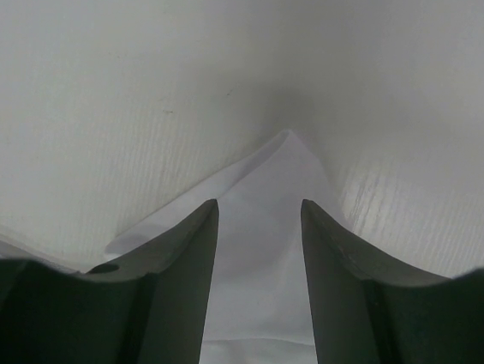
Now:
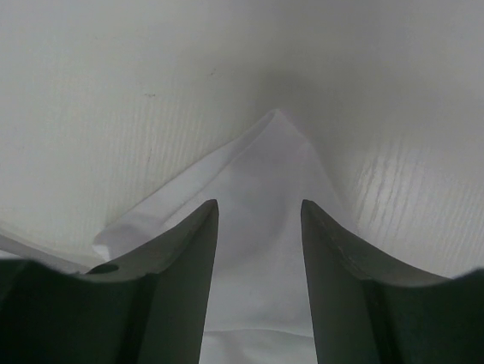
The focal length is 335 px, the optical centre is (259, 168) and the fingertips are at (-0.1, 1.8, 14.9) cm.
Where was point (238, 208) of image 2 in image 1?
[248, 222]
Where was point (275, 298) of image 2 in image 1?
[281, 307]
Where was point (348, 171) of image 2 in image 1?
[352, 188]
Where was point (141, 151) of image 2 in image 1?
[156, 164]
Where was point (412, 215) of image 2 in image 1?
[409, 230]
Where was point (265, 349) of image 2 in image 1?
[269, 358]
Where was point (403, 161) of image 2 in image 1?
[402, 180]
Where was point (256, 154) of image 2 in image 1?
[268, 171]
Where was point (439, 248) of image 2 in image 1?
[433, 261]
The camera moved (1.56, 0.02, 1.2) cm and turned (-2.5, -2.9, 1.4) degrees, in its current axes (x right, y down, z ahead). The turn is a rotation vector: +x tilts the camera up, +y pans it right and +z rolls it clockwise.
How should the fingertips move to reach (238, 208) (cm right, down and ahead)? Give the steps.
Match in image 1: (248, 222)
Lens distortion: small
Corrected for the turn = (248, 222) rotated by (2.5, 2.9, -1.4) degrees = (266, 207)
Disparity in x = 266 - 238 = 28 px
Pixels from centre = 266 - 259 = 7 px
Depth = (focal length · move right - pixels from centre · move ahead) / disparity = (335 · 1.56 - 7 · 1.2) / 28 = (522.6 - 8.4) / 28 = 514.2 / 28 = 18.4 cm
Right of the camera = (x - centre x) · depth / focal length = (238 - 259) · 18.4 / 335 = -1.2 cm
Down from the camera = (y - centre y) · depth / focal length = (208 - 168) · 18.4 / 335 = 2.2 cm
From the fingertips = (right, down, depth) - fingertips = (-1.2, 2.2, 18.4) - (-0.1, 1.8, 14.9) = (-1.1, 0.4, 3.5) cm
Between the fingers? no
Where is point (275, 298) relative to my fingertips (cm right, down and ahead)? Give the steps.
Match in image 1: (281, 307)
Lens distortion: small
Corrected for the turn = (281, 307) rotated by (2.5, 2.9, -1.4) degrees = (301, 290)
Disparity in x = 301 - 275 = 26 px
Pixels from centre = 301 - 259 = 42 px
Depth = (focal length · move right - pixels from centre · move ahead) / disparity = (335 · 1.56 - 42 · 1.2) / 26 = (522.6 - 50.4) / 26 = 472.2 / 26 = 18.2 cm
Right of the camera = (x - centre x) · depth / focal length = (275 - 259) · 18.2 / 335 = 0.9 cm
Down from the camera = (y - centre y) · depth / focal length = (298 - 168) · 18.2 / 335 = 7.1 cm
From the fingertips = (right, down, depth) - fingertips = (0.9, 7.1, 18.2) - (-0.1, 1.8, 14.9) = (1.0, 5.3, 3.3) cm
Between the fingers? no
